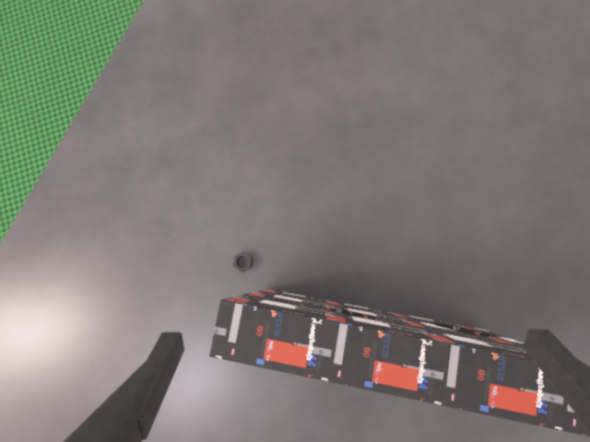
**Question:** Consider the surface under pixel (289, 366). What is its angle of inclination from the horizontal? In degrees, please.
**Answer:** around 0 deg

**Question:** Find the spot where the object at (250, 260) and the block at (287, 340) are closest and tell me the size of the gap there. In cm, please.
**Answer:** around 2.3 centimeters

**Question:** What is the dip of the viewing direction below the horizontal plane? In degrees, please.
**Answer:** around 80 deg

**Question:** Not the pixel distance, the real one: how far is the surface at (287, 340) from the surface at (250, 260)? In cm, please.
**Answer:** around 15.1 centimeters

